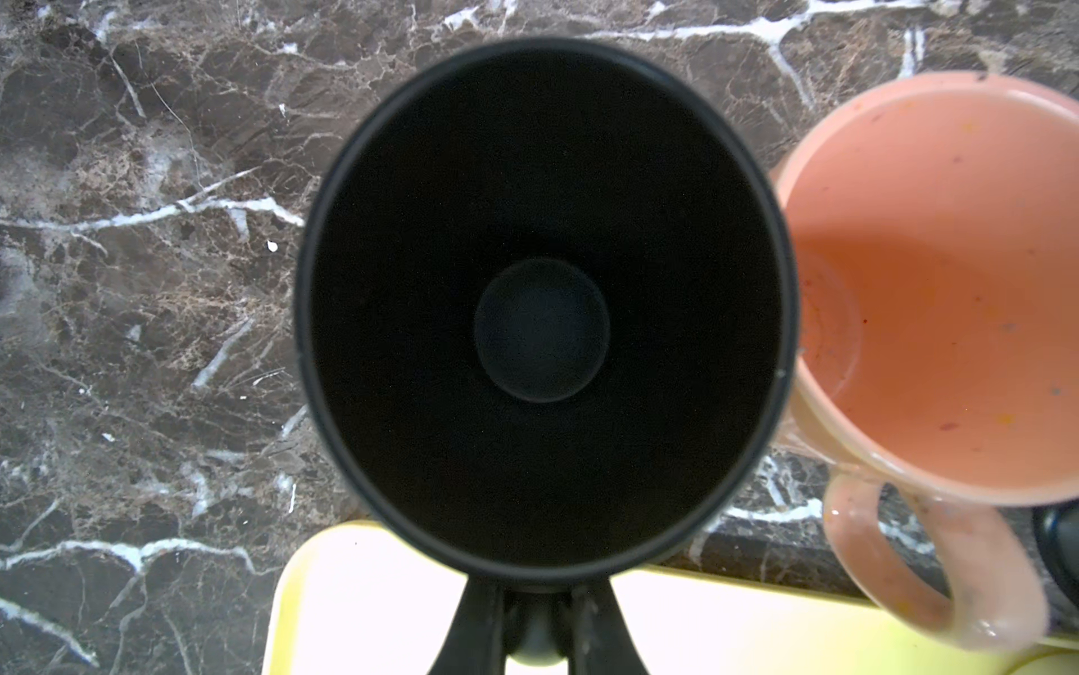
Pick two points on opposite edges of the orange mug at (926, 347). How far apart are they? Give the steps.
Real size ≈ 12.5 cm
Opposite edges: (926, 74), (926, 633)
Size in the image = 633 - 74 = 559 px
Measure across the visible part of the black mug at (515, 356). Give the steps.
Real size ≈ 8.4 cm
Opposite edges: (299, 356), (794, 356)
Size in the image = 794 - 299 = 495 px
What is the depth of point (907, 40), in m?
0.186
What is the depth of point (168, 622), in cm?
17.8
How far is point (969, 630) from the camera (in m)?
0.083
